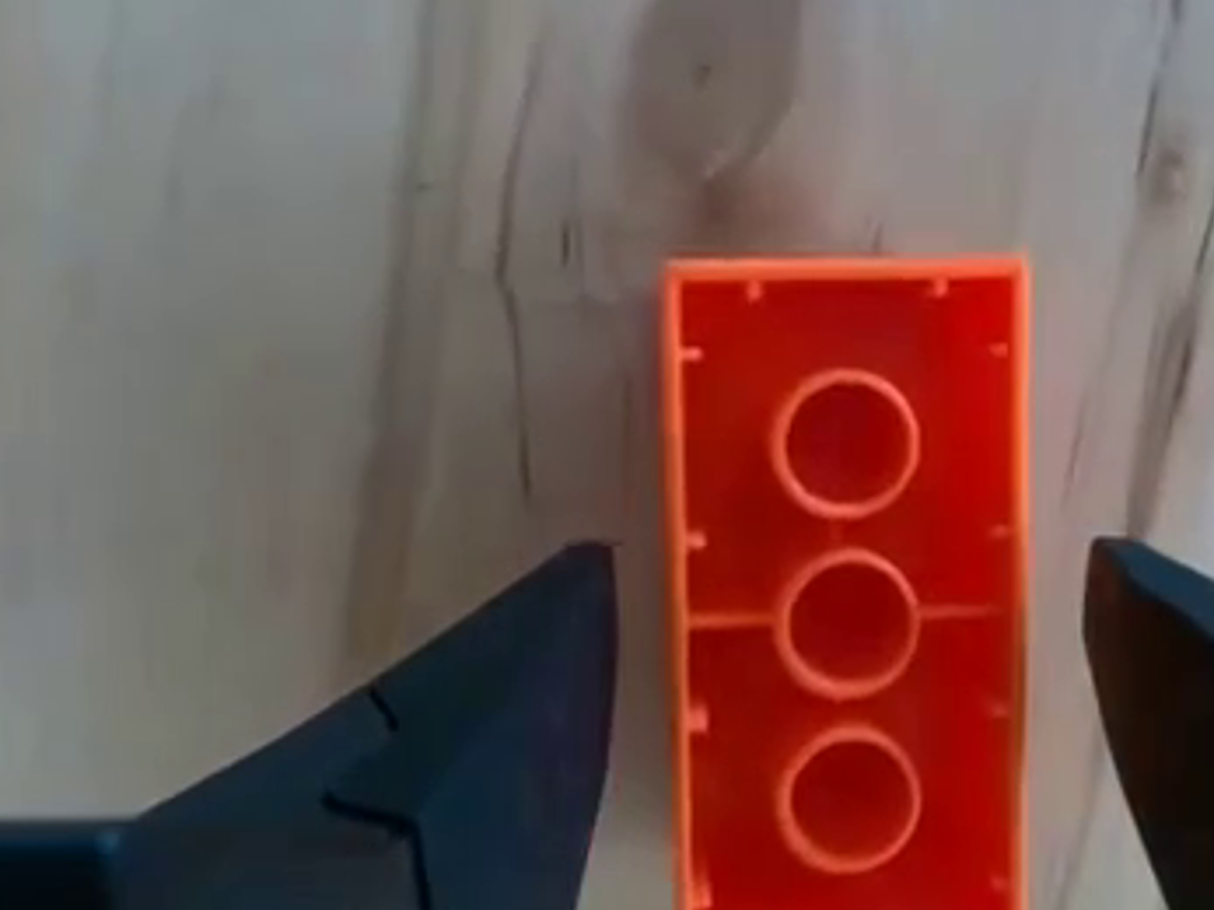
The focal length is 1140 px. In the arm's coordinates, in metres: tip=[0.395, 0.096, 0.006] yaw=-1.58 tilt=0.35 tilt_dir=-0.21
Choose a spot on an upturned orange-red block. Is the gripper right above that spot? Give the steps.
Upturned orange-red block: at (848, 614)
Where the gripper would land: (865, 588)
Gap right in the picture ≈ -0.003 m
Gap up in the picture ≈ 0.000 m
Picture right, in the arm's axes = (cos(yaw), sin(yaw)) = (cos(-1.58), sin(-1.58)) = (-0.009, -1.000)
Picture up, in the arm's axes = (-sin(yaw), cos(yaw)) = (1.000, -0.009)
Move = gap right × picture right + gap up × picture up = -0.003 × (-0.009, -1.000) + 0.000 × (1.000, -0.009) = (0.000, 0.003) m
New position = tip + move = (0.395, 0.096) + (0.000, 0.003) = (0.395, 0.099) m
Length of the move = √(0.000² + 0.003²) = 0.003 m
Lined up (within 0.02 m)? 0.003 < 0.02, so yes
